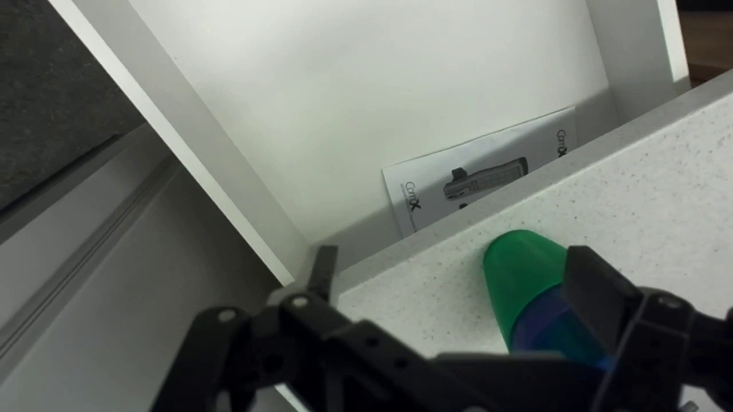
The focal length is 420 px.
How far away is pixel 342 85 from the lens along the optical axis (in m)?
0.416

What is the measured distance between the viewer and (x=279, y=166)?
44.8 cm

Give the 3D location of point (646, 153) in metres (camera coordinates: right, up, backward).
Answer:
(0.195, 0.038, -0.296)

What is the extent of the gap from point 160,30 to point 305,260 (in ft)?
0.849

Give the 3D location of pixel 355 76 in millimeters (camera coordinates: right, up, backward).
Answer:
(-13, 130, -413)

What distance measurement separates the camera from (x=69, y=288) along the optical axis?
31.4 cm

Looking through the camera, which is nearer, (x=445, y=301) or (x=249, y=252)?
(x=445, y=301)

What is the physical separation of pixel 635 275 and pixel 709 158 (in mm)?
102

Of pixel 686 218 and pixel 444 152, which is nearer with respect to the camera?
pixel 686 218

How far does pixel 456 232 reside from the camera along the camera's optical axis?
31.1cm

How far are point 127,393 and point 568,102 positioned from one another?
0.482 meters

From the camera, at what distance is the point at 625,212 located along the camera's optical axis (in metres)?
0.314

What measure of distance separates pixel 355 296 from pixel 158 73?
0.248 meters

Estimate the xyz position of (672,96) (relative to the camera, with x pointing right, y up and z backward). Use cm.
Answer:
(26.1, 9.6, -36.2)

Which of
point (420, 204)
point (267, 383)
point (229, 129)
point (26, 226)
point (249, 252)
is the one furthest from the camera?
point (249, 252)

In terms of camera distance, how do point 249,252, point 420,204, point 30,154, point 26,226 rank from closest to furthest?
point 26,226 → point 420,204 → point 249,252 → point 30,154

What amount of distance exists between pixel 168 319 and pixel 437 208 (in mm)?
295

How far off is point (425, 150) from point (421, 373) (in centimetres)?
38.4

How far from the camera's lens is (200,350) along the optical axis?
0.313 ft

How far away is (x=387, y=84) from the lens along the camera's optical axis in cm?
41.9

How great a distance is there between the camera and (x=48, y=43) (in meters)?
1.011

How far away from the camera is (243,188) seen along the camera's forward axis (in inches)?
15.55

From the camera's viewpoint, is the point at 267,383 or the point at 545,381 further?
the point at 267,383
